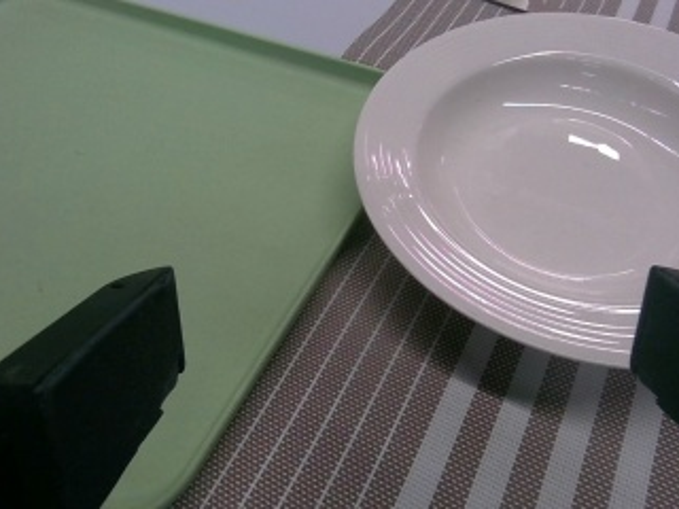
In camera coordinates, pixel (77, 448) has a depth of 6.3 centimeters.
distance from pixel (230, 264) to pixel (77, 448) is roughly 17.0 centimeters
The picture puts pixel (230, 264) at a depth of 23.1 centimeters.
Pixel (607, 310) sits 17.3 centimeters from the camera.
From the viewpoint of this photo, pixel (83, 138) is 28.9 centimeters away.
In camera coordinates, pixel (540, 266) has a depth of 20.8 centimeters.
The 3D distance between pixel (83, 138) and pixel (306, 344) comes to 19.8 centimeters.
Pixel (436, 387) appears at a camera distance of 19.2 centimeters.
